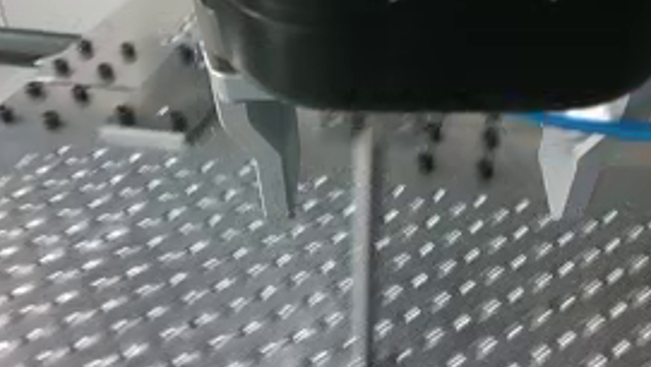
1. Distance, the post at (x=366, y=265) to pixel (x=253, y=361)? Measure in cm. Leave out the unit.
7.1
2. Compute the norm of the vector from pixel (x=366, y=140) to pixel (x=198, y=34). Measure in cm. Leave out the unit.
33.1
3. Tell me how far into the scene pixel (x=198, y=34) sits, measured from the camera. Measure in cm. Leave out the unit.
50.8
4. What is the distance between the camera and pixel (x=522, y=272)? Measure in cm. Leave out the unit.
30.7
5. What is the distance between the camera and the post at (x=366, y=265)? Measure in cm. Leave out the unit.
23.5
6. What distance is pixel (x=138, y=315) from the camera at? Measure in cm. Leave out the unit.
29.8
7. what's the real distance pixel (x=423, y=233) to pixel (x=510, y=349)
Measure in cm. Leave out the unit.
7.3
